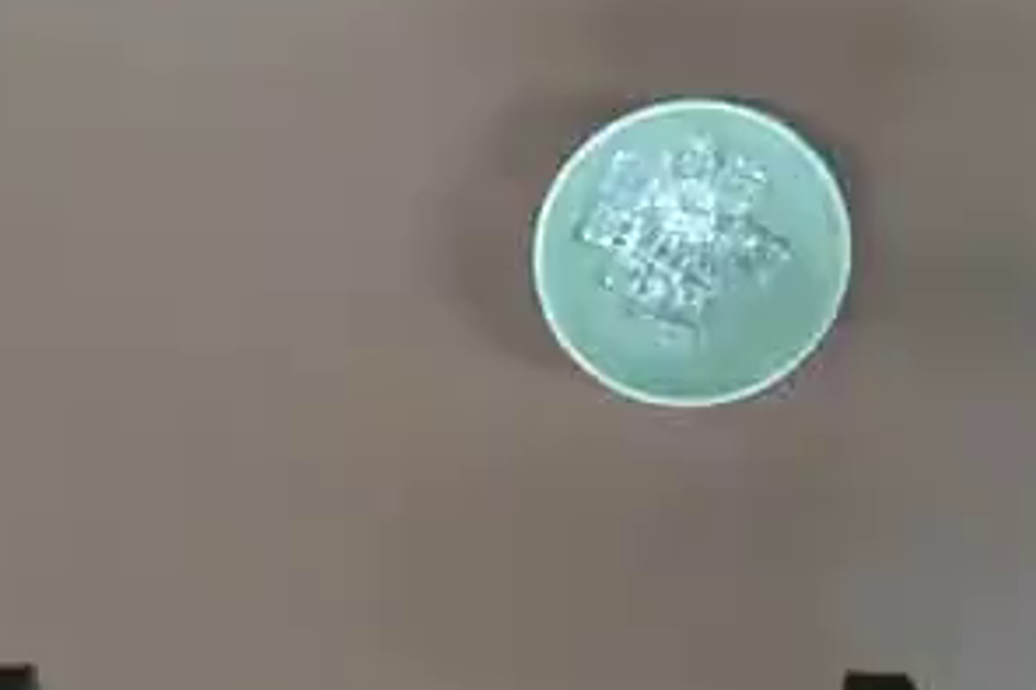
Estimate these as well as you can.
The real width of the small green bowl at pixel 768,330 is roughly 0.12 metres.
